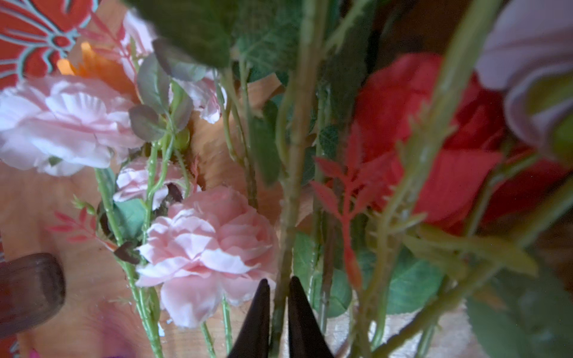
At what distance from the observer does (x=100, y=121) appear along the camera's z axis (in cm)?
13.1

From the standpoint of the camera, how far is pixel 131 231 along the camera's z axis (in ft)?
0.505

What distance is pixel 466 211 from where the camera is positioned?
71 millimetres

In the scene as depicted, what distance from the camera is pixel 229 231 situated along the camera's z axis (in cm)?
9.5

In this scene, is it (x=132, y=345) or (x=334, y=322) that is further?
(x=132, y=345)

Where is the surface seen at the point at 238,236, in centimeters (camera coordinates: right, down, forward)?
(-1.9, 2.8, 9.4)

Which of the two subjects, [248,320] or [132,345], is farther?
[132,345]

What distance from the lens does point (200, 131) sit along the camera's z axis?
0.175 metres

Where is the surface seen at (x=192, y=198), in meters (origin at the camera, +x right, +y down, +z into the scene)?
(-0.046, 0.013, 0.107)

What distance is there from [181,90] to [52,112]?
76 mm

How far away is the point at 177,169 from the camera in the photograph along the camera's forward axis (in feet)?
0.541

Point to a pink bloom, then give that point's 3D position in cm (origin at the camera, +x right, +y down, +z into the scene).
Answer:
[210,245], at (-3.1, 3.1, 9.1)

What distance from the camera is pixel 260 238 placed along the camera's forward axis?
4.00 inches

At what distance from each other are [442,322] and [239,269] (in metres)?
0.106

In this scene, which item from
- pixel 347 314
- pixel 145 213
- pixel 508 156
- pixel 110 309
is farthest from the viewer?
pixel 110 309

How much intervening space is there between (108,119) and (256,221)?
12.0 centimetres

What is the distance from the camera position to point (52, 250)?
1.120ft

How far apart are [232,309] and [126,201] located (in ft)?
0.382
